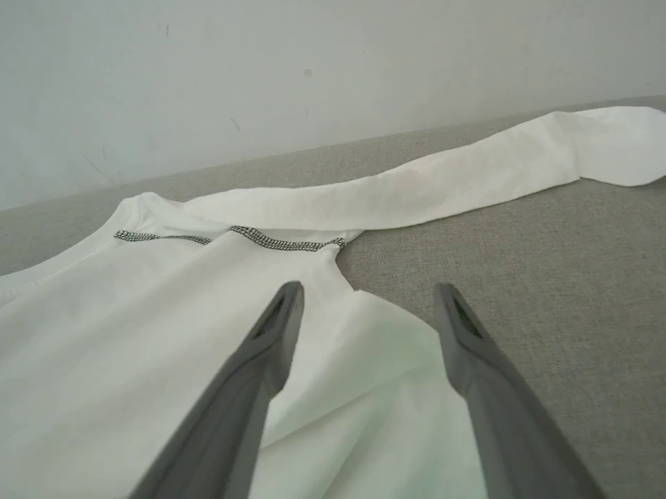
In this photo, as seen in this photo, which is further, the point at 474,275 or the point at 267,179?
the point at 267,179

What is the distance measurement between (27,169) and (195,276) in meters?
0.58

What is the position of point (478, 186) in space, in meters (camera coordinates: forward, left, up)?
(0.245, -0.107, 0.047)

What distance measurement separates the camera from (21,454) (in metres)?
0.18

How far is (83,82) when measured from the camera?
1.595 feet

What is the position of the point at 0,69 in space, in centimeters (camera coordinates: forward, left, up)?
(48.4, 45.4, 24.6)

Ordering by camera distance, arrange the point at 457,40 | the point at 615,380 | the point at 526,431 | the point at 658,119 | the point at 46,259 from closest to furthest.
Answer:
1. the point at 526,431
2. the point at 615,380
3. the point at 658,119
4. the point at 46,259
5. the point at 457,40

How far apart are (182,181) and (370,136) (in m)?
0.26

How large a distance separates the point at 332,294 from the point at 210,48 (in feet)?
1.30

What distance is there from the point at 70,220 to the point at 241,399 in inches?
16.40

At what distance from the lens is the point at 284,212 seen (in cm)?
25.7

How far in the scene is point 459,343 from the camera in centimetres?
8.2

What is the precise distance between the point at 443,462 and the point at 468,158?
8.37 inches

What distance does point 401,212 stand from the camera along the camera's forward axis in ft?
0.79

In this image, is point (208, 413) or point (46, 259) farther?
point (46, 259)

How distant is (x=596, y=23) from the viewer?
35.8 centimetres

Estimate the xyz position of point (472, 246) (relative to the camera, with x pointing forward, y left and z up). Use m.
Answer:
(0.207, -0.086, 0.002)

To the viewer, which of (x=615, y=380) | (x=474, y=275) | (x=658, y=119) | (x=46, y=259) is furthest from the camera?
(x=46, y=259)

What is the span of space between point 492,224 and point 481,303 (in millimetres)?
67

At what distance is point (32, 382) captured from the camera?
217 mm

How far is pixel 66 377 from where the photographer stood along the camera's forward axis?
21.1 centimetres

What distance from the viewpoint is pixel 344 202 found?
247 millimetres
